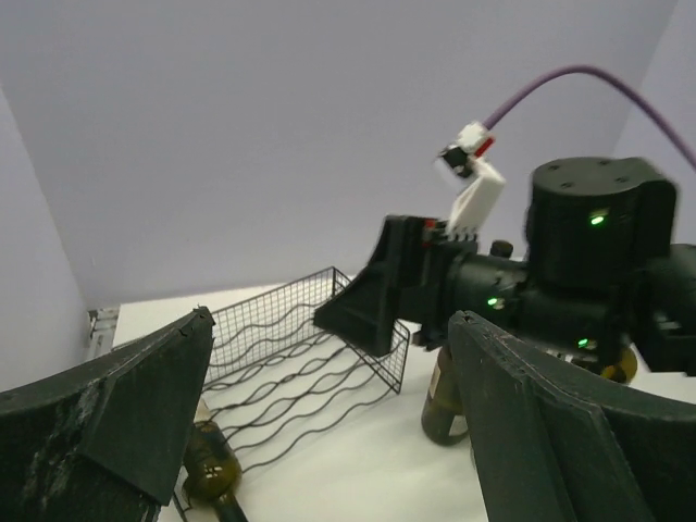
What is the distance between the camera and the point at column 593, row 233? 226 mm
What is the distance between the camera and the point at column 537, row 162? 969 mm
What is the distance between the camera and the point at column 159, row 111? 695 mm
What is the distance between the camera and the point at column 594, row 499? 66 mm
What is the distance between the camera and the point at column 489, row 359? 108 mm
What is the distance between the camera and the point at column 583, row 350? 254 mm
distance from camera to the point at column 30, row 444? 65 mm
